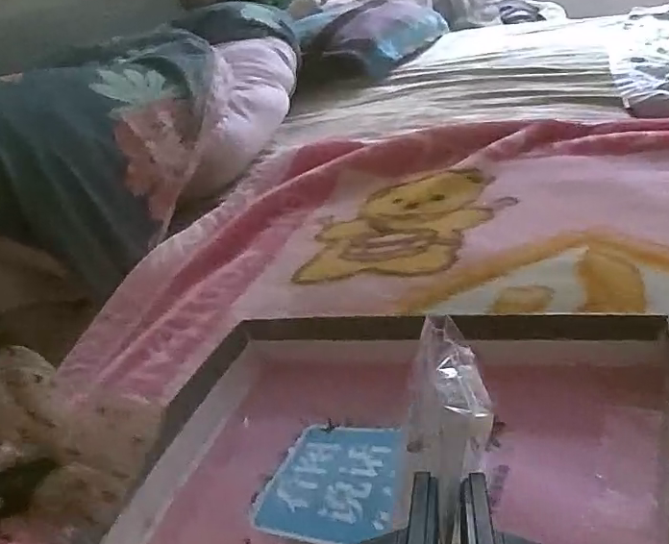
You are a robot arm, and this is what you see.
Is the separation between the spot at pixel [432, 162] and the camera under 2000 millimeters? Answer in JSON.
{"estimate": true}
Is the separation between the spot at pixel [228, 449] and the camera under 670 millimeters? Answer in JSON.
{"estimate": true}
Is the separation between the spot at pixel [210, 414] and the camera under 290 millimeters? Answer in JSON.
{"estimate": false}
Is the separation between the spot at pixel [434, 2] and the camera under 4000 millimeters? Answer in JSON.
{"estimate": true}
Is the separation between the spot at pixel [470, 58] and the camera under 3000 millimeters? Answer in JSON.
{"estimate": true}
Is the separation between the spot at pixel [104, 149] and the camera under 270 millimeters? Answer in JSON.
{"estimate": false}
